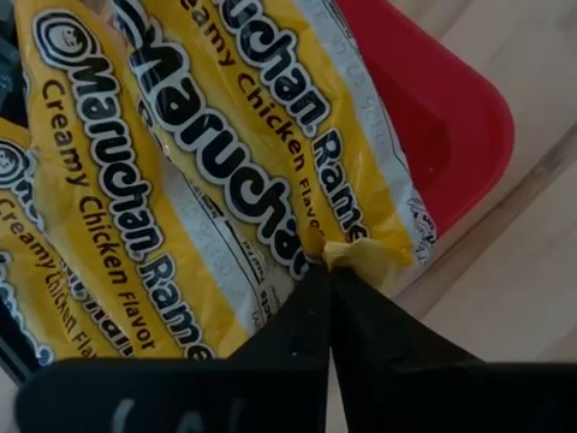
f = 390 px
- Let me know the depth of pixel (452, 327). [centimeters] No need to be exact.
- 16 cm.
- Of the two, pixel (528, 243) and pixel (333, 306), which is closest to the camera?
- Pixel (333, 306).
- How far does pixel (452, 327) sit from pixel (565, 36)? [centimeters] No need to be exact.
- 12 cm.
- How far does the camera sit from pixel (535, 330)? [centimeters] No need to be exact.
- 15 cm.
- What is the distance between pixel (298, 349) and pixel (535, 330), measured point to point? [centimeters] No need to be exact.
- 13 cm.
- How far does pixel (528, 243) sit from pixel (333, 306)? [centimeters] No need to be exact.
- 10 cm.
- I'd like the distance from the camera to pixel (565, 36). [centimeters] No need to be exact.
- 14 cm.
